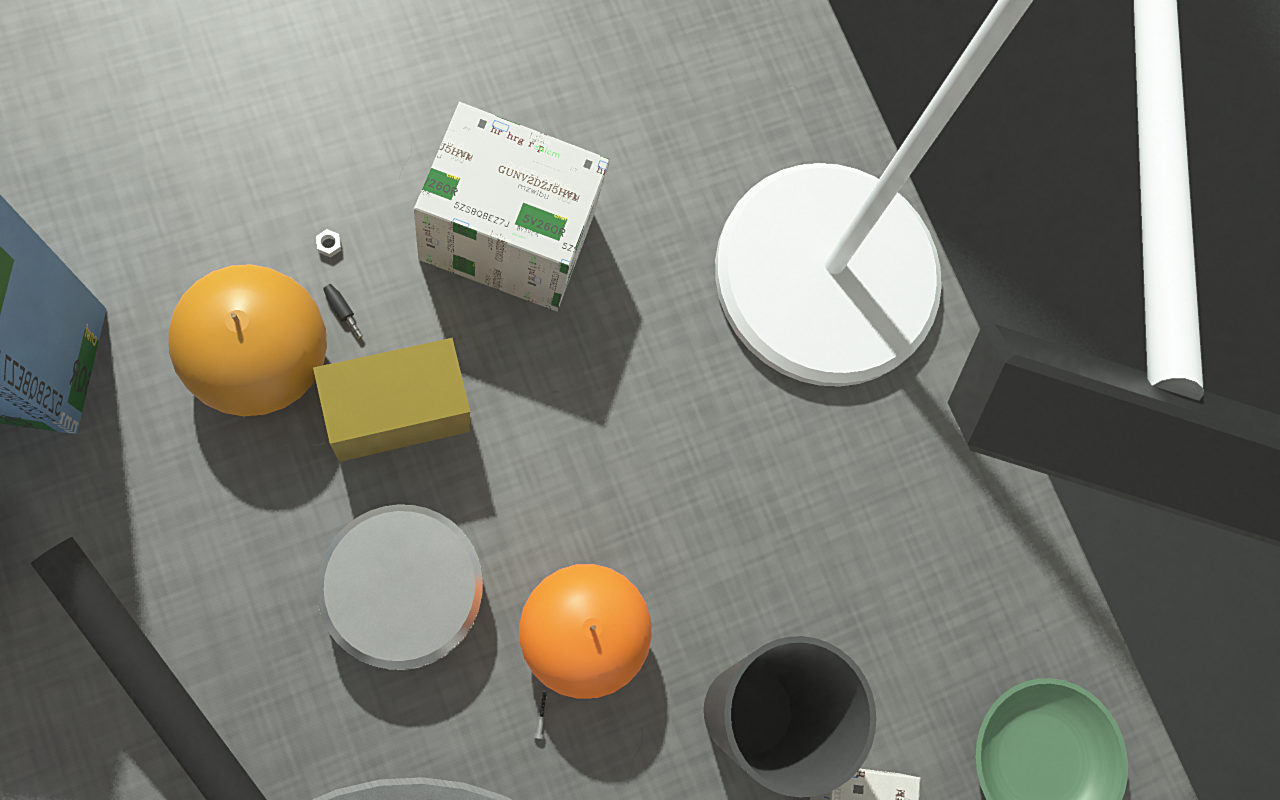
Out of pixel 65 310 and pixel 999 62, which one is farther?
pixel 999 62

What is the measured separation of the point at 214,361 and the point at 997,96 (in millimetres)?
1379

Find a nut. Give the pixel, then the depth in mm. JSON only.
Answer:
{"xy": [325, 236], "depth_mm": 704}

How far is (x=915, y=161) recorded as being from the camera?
62.1cm

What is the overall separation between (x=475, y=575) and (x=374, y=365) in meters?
0.122

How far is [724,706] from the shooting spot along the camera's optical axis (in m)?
0.578

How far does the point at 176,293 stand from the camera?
0.689 meters

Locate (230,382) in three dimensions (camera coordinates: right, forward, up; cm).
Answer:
(-20.6, 62.0, 0.9)

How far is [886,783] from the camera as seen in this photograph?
64.7 centimetres

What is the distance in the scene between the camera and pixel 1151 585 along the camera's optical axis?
1.594 m

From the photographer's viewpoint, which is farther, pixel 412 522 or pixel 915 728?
pixel 915 728

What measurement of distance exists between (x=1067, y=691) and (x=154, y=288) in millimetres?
560

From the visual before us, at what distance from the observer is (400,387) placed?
2.104 ft

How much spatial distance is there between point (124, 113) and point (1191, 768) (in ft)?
4.726

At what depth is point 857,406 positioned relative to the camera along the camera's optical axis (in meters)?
0.732

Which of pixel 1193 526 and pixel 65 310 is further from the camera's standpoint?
pixel 1193 526

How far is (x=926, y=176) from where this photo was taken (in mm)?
1680

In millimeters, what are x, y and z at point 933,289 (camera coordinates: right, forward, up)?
(175, 737, 66)

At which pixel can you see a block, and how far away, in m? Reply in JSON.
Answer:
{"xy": [393, 399], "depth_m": 0.639}
